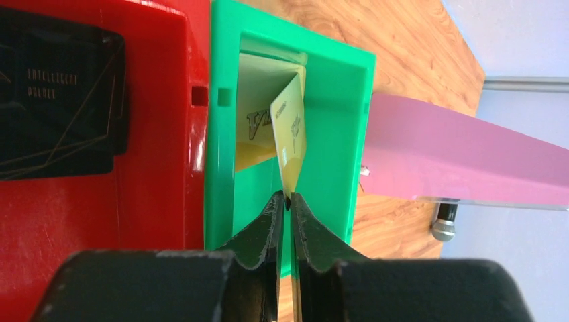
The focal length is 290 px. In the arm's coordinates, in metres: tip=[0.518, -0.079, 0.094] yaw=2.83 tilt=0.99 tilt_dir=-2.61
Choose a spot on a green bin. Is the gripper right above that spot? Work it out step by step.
Green bin: pixel (249, 31)
Spot straight below the gripper: (207, 170)
Error right in the image ≈ -0.026 m (measured in the arm's xy plane; from this camera angle, the point appears right of the landing spot)
Error up in the image ≈ 0.076 m
Image right, in the arm's axes = (cos(yaw), sin(yaw)) = (cos(2.83), sin(2.83)) = (-0.952, 0.307)
Image up, in the arm's axes = (-sin(yaw), cos(yaw)) = (-0.307, -0.952)
Move = error right × image right + error up × image up = -0.026 × (-0.952, 0.307) + 0.076 × (-0.307, -0.952) = (0.001, -0.080) m
Target = tip + move = (0.518, -0.079) + (0.001, -0.080) = (0.519, -0.159) m
Length of the move = √(0.001² + (-0.080)²) = 0.080 m
Lined up (within 0.02 m)? 0.080 ≥ 0.02, so no
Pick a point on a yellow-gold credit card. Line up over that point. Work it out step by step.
Yellow-gold credit card: pixel (287, 106)
Spot straight below the gripper: (207, 170)
Error right in the image ≈ 0.019 m
Error up in the image ≈ 0.046 m
Image right, in the arm's axes = (cos(yaw), sin(yaw)) = (cos(2.83), sin(2.83)) = (-0.952, 0.307)
Image up, in the arm's axes = (-sin(yaw), cos(yaw)) = (-0.307, -0.952)
Move = error right × image right + error up × image up = 0.019 × (-0.952, 0.307) + 0.046 × (-0.307, -0.952) = (-0.032, -0.038) m
Target = tip + move = (0.518, -0.079) + (-0.032, -0.038) = (0.486, -0.117) m
Length of the move = √((-0.032)² + (-0.038)²) = 0.050 m
Lined up to begin with (within 0.02 m)? 0.050 ≥ 0.02, so no
